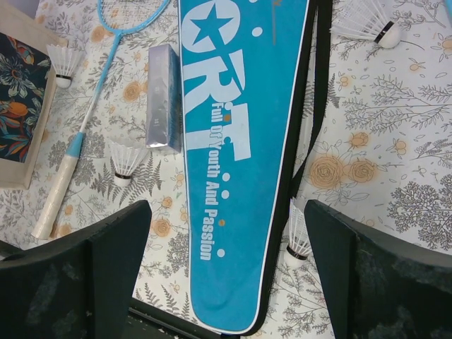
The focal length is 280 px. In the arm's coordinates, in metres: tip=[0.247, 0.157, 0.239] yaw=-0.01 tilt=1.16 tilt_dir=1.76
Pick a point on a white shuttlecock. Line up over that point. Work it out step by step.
White shuttlecock: pixel (361, 19)
Spot straight below the gripper: (296, 226)
Offset right in the image: about 0.100 m
Offset up in the image: about 0.266 m
Image right, in the arm's axes = (cos(yaw), sin(yaw)) = (cos(-0.01), sin(-0.01)) = (1.000, -0.010)
Image up, in the arm's axes = (-sin(yaw), cos(yaw)) = (0.010, 1.000)
Move = offset right * image right + offset up * image up = 0.100 * (1.000, -0.010) + 0.266 * (0.010, 1.000) = (0.103, 0.265) m
Target = tip + move = (0.247, 0.157) + (0.103, 0.265) = (0.350, 0.422) m
Length of the move = sqrt(0.103^2 + 0.265^2) = 0.284 m
Lined up to begin with (within 0.02 m)? 0.284 >= 0.02, so no
